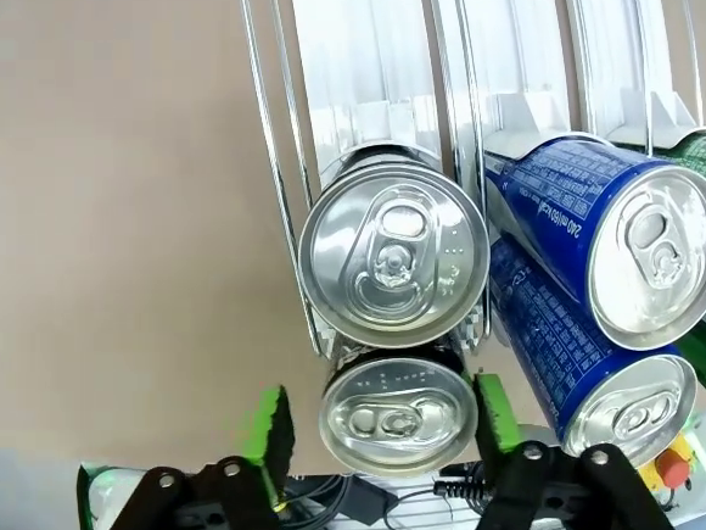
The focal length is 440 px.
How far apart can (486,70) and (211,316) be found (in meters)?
0.22

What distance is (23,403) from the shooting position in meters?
0.31

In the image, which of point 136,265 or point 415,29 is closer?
point 415,29

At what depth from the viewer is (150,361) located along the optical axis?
28.5cm

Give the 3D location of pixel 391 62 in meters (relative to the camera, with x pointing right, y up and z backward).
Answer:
(0.020, 0.103, -0.209)

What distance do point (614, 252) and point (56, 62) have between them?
0.30 meters

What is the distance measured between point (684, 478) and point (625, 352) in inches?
17.50

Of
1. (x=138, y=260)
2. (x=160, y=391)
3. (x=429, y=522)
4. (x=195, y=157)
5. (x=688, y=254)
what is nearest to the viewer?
(x=688, y=254)

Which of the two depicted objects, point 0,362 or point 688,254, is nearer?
point 688,254

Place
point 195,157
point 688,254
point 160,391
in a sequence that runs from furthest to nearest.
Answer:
point 160,391 → point 195,157 → point 688,254

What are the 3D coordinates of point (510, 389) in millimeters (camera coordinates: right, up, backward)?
(108, -84, -281)

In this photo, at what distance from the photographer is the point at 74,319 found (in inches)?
10.87

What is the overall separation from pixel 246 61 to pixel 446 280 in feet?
0.55

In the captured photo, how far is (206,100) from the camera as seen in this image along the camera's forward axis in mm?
223

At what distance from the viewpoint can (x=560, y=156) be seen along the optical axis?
14.1 centimetres

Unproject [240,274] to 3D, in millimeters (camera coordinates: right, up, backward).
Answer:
(-67, -6, -259)

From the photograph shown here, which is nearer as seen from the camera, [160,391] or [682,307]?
[682,307]

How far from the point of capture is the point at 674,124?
0.16m

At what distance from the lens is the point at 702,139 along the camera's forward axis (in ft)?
0.47

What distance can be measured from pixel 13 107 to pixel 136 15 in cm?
11.3

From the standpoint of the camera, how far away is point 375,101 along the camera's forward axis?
21.5 centimetres

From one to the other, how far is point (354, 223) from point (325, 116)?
0.400 feet

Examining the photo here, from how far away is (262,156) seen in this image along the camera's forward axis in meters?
0.23
